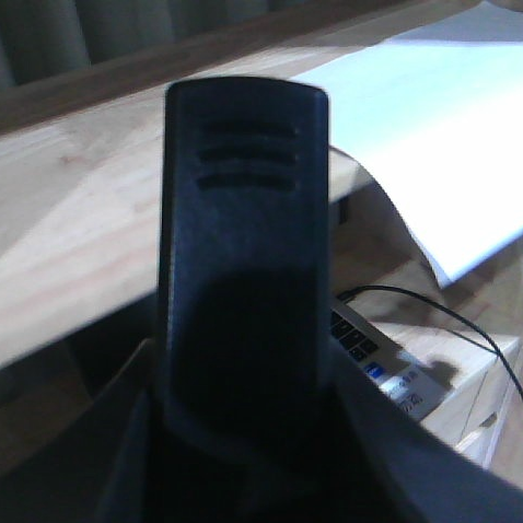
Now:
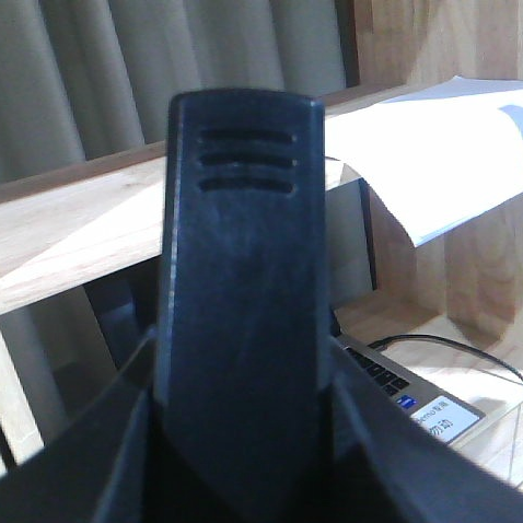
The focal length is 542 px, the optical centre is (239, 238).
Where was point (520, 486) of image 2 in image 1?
[471, 436]
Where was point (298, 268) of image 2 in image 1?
moved
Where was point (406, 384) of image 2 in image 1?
[375, 348]
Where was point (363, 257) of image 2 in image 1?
hidden
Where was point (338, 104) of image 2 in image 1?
[333, 25]
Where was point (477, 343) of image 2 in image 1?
[449, 297]
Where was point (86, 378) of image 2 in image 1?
hidden
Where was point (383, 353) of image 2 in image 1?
[350, 305]
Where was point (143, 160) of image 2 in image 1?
[88, 102]
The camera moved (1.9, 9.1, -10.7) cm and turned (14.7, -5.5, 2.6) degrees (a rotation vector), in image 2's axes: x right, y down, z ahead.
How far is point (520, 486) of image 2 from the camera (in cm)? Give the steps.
Match in image 1: (471, 436)
Lens distortion: small
Corrected for the turn = (471, 436) rotated by (-14.7, 5.5, -2.6) degrees = (590, 616)
Parallax in y = 616 - 486 = 130 px
Pixels from centre = 616 - 238 = 378 px
Depth = (focal length * move down - pixels from centre * move ahead) / parallax = (542 * 9.1 - 378 * (-10.7)) / 130 = (4932.2 - (-4044.6)) / 130 = 8976.8 / 130 = 69.1 cm
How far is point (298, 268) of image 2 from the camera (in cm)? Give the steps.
Match in image 1: it moved, so can't triangulate
Depth: about 9.7 cm
